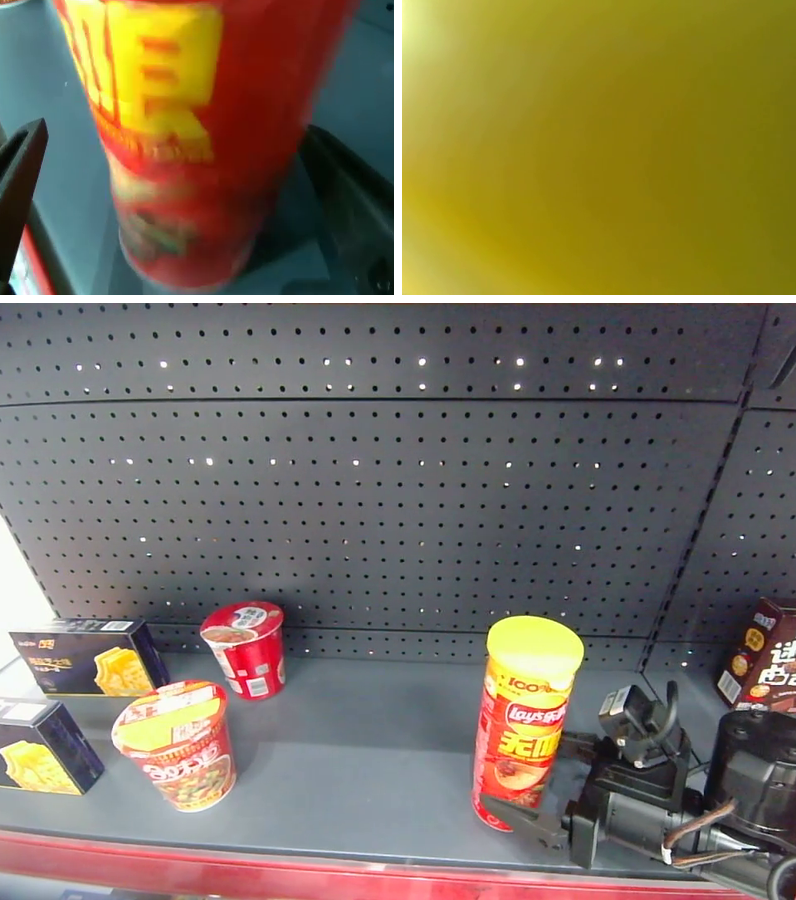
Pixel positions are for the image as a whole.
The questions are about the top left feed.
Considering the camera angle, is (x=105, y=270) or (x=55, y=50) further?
(x=55, y=50)

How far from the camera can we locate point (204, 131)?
0.253ft

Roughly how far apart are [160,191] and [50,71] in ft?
0.741

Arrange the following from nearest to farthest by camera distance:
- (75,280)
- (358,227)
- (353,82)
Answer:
(358,227) → (75,280) → (353,82)

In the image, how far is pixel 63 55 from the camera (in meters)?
0.283

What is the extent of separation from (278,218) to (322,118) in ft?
0.305

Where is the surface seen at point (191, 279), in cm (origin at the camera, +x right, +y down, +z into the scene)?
(-0.3, 5.8, 14.5)

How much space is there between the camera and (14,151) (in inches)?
3.86

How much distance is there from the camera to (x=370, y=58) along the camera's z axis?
0.274 meters

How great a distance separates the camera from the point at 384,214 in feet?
0.288

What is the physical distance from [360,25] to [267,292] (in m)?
0.238

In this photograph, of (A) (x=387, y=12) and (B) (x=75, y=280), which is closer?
(B) (x=75, y=280)

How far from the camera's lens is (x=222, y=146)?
0.083 m

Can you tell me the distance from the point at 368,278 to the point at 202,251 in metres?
0.055

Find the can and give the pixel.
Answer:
[181,112]

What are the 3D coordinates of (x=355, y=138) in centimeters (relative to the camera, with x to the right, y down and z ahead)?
(10.6, -0.7, 23.7)

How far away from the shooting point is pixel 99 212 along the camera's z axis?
0.651 ft

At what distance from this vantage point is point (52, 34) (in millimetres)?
301
